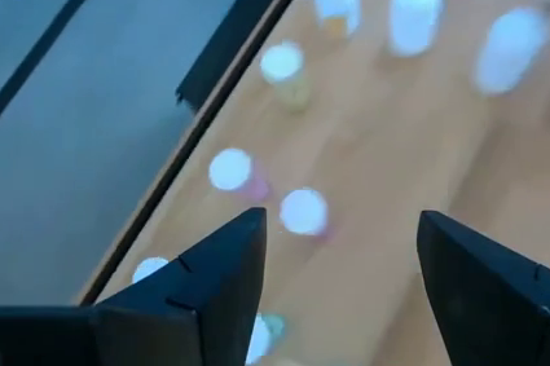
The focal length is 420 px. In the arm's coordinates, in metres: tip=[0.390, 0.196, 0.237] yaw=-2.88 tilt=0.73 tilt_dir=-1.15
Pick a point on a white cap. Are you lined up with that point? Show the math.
White cap: at (304, 207)
Spot straight below the gripper: (363, 284)
Error right in the picture ~ -0.032 m
Error up in the picture ~ 0.041 m
Picture right, in the arm's axes = (cos(yaw), sin(yaw)) = (cos(-2.88), sin(-2.88)) = (-0.966, -0.259)
Picture up, in the arm's axes = (-sin(yaw), cos(yaw)) = (0.259, -0.966)
Move = error right * picture right + error up * picture up = -0.032 * (-0.966, -0.259) + 0.041 * (0.259, -0.966) = (0.042, -0.031) m
Goal = tip + move = (0.390, 0.196) + (0.042, -0.031) = (0.432, 0.165) m
Length of the move = sqrt(0.042**2 + (-0.031)**2) = 0.052 m
Lined up (within 0.02 m)? 0.052 >= 0.02, so no
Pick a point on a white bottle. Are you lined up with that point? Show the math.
White bottle: at (416, 5)
Spot straight below the gripper: (363, 284)
Error right in the picture ~ 0.046 m
Error up in the picture ~ 0.177 m
Picture right, in the arm's axes = (cos(yaw), sin(yaw)) = (cos(-2.88), sin(-2.88)) = (-0.966, -0.259)
Picture up, in the arm's axes = (-sin(yaw), cos(yaw)) = (0.259, -0.966)
Move = error right * picture right + error up * picture up = 0.046 * (-0.966, -0.259) + 0.177 * (0.259, -0.966) = (0.001, -0.183) m
Goal = tip + move = (0.390, 0.196) + (0.001, -0.183) = (0.391, 0.013) m
Length of the move = sqrt(0.001**2 + (-0.183)**2) = 0.183 m
Lined up (within 0.02 m)? 0.183 >= 0.02, so no
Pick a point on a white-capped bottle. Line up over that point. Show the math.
White-capped bottle: at (519, 31)
Spot straight below the gripper: (363, 284)
Error right in the picture ~ 0.106 m
Error up in the picture ~ 0.145 m
Picture right, in the arm's axes = (cos(yaw), sin(yaw)) = (cos(-2.88), sin(-2.88)) = (-0.966, -0.259)
Picture up, in the arm's axes = (-sin(yaw), cos(yaw)) = (0.259, -0.966)
Move = error right * picture right + error up * picture up = 0.106 * (-0.966, -0.259) + 0.145 * (0.259, -0.966) = (-0.065, -0.168) m
Goal = tip + move = (0.390, 0.196) + (-0.065, -0.168) = (0.325, 0.028) m
Length of the move = sqrt((-0.065)**2 + (-0.168)**2) = 0.180 m
Lined up to begin with (within 0.02 m)? 0.180 >= 0.02, so no
